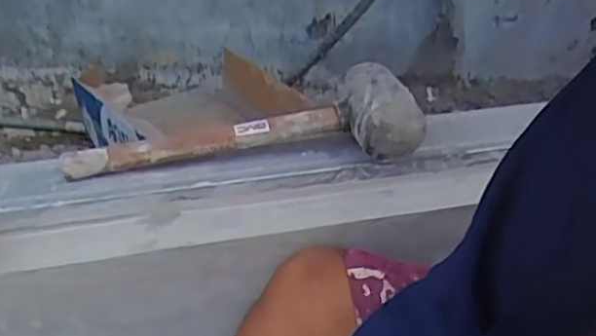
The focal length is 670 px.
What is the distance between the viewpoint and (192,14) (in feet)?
3.81

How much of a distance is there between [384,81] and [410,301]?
0.721 feet

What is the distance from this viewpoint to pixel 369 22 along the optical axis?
1.23 meters

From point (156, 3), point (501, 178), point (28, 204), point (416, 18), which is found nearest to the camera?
point (501, 178)

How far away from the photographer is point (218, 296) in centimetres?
56.0

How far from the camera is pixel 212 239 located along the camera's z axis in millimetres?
538

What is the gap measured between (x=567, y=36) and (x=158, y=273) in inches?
43.42

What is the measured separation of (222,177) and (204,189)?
0.063 feet

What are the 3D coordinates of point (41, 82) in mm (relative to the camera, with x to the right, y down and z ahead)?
(-452, -151, 1175)

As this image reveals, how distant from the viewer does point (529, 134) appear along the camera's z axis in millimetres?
363

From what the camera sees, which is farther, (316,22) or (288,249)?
(316,22)

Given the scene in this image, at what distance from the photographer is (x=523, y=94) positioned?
1.40 meters

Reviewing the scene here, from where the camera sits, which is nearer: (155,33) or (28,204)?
(28,204)

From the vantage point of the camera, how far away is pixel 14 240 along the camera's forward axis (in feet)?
1.73

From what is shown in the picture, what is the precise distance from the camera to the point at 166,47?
3.846ft

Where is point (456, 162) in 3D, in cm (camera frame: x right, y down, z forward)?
(13.9, -0.5, 59.7)

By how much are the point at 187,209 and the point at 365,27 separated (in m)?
0.79

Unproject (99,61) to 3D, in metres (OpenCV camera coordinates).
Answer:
(-0.350, -0.188, 1.182)

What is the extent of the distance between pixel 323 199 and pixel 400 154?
0.247 feet

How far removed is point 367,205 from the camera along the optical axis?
576mm

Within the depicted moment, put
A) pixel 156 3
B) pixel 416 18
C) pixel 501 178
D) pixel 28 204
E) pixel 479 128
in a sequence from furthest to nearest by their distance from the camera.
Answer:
1. pixel 416 18
2. pixel 156 3
3. pixel 479 128
4. pixel 28 204
5. pixel 501 178

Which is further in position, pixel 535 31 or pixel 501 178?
pixel 535 31

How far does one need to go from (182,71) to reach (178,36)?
0.06 m
